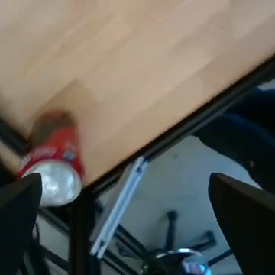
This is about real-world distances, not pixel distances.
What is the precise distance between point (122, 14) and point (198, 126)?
19.0 centimetres

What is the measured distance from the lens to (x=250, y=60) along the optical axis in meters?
0.358

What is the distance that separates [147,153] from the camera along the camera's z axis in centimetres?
38.6

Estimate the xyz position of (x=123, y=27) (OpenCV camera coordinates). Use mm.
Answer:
(-18, -131, 296)

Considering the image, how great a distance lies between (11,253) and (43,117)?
272mm

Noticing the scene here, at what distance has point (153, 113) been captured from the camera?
361 millimetres

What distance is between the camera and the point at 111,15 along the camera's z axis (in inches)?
11.30

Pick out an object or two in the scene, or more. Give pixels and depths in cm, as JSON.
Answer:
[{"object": "red canned beverage", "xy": [53, 159], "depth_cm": 22.2}]

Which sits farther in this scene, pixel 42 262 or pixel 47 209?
pixel 47 209

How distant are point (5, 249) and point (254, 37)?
370 millimetres

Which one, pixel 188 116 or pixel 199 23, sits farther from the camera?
pixel 188 116

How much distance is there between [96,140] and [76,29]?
0.504 ft

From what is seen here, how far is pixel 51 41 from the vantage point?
283mm

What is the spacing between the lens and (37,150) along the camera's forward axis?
0.756 ft

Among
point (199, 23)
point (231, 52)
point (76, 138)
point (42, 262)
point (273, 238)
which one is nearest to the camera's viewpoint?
point (273, 238)

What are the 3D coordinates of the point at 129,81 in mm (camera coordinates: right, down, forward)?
(-12, -74, 330)

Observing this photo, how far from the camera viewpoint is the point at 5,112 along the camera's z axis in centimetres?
30.7

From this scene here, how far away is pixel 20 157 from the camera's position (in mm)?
324
